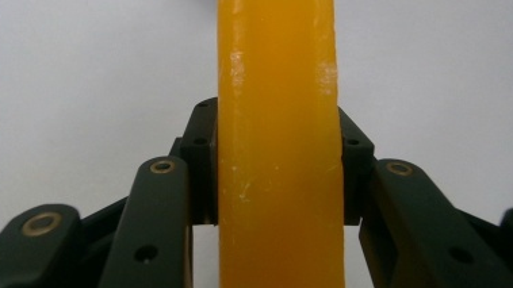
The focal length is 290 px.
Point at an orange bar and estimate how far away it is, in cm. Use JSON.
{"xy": [276, 135], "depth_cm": 7.7}
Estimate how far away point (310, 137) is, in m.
0.08
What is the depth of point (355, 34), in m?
0.23
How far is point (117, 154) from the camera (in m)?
0.20
